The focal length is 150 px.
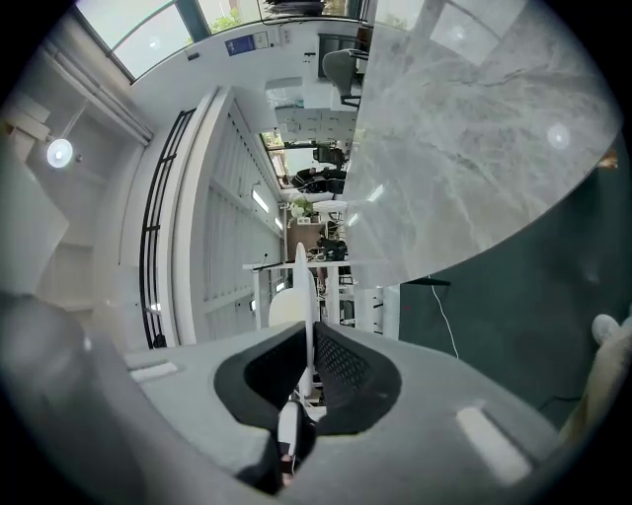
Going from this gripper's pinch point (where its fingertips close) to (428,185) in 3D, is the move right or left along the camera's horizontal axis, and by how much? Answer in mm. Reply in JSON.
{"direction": "right", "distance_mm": 224}

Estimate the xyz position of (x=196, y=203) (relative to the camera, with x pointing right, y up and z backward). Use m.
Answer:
(-1.420, 0.571, -1.500)

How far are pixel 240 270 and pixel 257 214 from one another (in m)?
1.569

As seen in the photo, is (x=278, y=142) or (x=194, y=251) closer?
(x=194, y=251)

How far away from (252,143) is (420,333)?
4.904m

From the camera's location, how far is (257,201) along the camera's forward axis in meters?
3.441

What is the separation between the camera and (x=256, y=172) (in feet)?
13.455

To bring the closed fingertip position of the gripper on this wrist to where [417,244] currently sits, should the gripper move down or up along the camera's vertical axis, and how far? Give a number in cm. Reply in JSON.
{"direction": "up", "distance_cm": 6.7}

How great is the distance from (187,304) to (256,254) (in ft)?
9.304

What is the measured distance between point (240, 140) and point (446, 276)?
14.658 ft

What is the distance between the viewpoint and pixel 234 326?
8.697 feet

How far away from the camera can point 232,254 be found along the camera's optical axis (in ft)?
9.421

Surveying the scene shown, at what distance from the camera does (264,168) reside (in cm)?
431.2

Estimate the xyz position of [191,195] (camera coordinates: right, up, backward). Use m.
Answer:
(-1.492, 0.673, -1.471)

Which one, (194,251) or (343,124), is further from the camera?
(343,124)

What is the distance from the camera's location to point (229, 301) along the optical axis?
2366 mm

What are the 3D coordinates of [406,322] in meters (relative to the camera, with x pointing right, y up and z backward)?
(0.979, -0.751, -1.333)

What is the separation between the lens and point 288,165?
14.732ft

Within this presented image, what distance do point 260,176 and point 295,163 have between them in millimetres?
1231

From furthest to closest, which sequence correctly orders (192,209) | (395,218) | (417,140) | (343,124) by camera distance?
(343,124)
(192,209)
(395,218)
(417,140)

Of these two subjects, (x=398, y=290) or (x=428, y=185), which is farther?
(x=398, y=290)

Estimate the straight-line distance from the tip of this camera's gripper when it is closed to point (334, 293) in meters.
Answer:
1.477

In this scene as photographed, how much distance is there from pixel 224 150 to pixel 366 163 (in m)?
3.143

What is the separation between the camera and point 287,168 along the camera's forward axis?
461.8 cm

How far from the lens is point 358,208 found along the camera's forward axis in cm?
67.3

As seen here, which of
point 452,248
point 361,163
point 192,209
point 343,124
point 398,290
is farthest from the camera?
point 343,124

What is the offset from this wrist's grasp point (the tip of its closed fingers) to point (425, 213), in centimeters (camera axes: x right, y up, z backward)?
(22.7, 12.6, -14.2)
